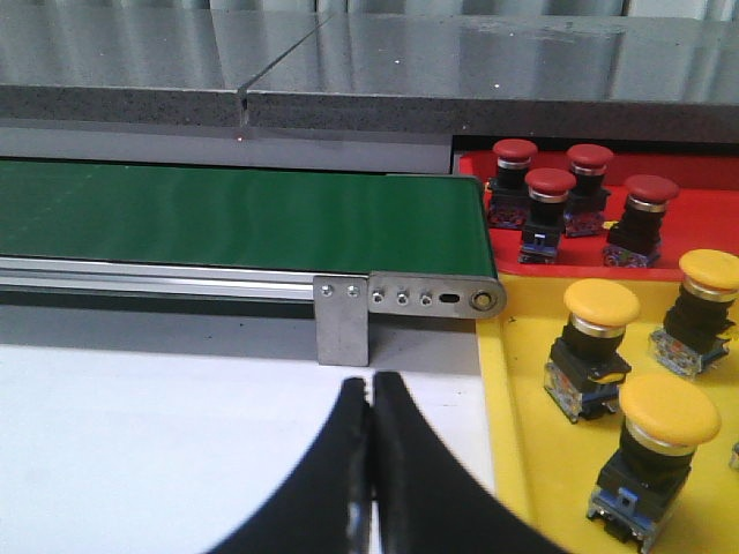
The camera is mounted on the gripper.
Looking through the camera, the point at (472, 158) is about 60.7 centimeters away.
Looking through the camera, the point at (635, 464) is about 24.4 centimeters away.
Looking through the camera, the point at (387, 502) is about 7.8 centimeters away.
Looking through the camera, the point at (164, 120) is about 62.0 centimeters away.
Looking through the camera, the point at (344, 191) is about 43.7 centimeters away.
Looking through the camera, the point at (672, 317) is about 35.2 centimeters away.
